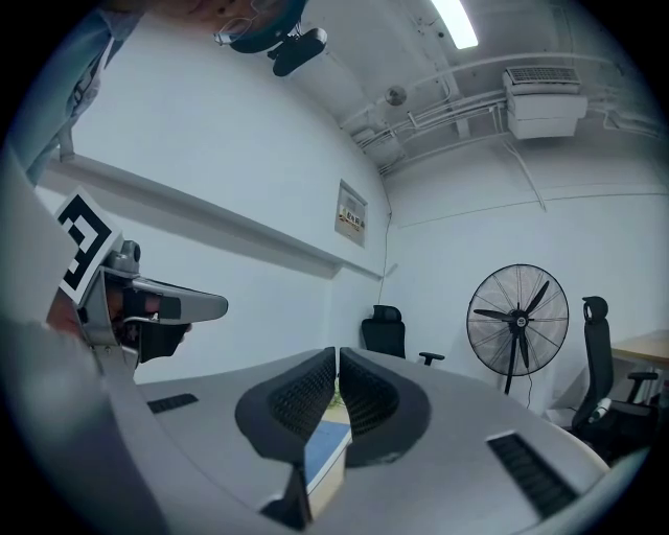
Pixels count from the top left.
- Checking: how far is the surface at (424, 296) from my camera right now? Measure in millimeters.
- From the viewpoint of this photo, the surface at (424, 296) is 1549 mm away.
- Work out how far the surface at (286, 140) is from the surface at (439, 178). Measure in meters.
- Measured point to point, the surface at (286, 140) and the surface at (439, 178) are 1.870 m apart.
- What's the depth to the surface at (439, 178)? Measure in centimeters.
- The depth of the surface at (439, 178) is 169.0 cm.
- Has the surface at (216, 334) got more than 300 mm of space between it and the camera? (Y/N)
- Y
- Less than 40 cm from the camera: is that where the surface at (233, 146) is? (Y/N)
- N
